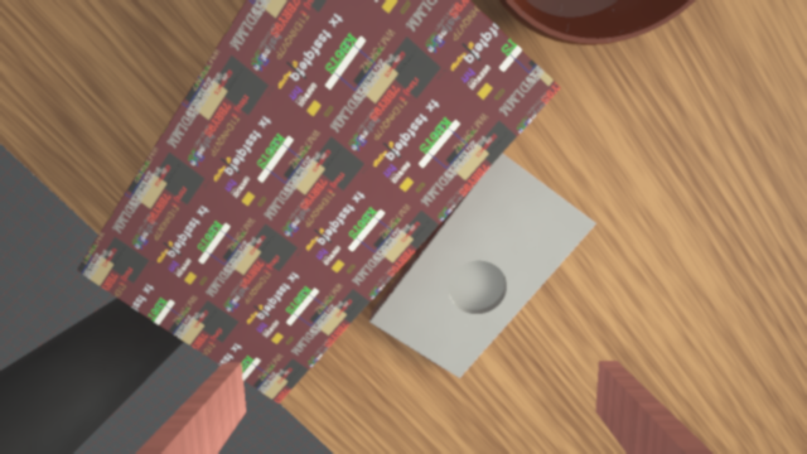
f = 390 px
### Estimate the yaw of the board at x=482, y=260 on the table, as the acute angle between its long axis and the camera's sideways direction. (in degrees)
55

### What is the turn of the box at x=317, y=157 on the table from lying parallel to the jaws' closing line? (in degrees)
49

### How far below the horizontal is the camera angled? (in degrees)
74

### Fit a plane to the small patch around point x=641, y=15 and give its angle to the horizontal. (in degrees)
63

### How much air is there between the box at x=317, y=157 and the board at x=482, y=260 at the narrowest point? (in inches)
0.2

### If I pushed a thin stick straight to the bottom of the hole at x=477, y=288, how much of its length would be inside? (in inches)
0.2

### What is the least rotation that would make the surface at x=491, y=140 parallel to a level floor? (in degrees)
0

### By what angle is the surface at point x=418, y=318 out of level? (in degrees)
0

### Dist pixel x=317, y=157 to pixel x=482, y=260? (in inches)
4.2

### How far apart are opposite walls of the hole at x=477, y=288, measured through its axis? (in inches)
1.3

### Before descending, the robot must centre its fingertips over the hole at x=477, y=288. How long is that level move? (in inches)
1.7

